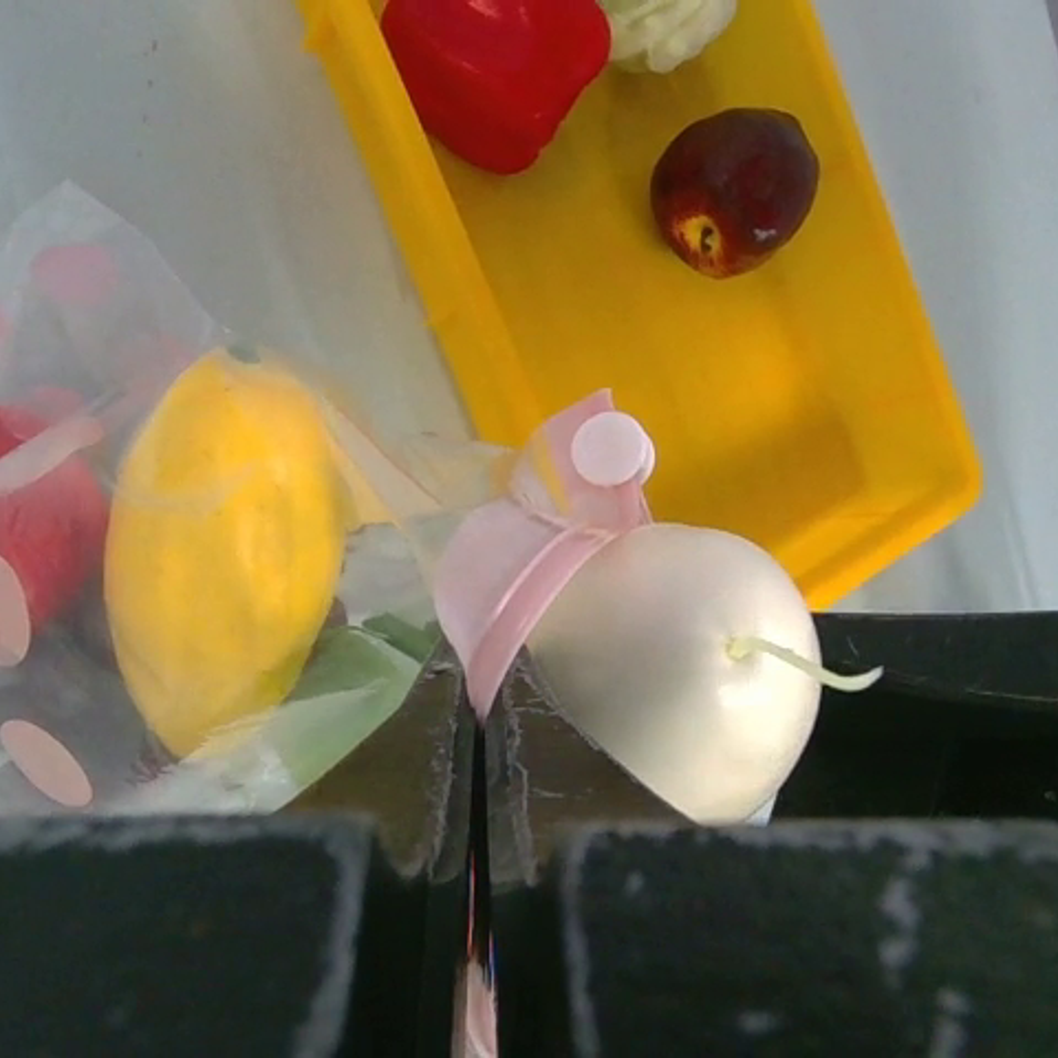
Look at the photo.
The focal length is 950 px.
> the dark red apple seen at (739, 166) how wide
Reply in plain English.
Probably around 79 mm.
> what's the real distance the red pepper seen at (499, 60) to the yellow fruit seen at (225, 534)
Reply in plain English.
Approximately 252 mm.
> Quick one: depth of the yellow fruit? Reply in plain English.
228 mm or so.
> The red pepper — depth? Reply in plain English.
It's about 380 mm away.
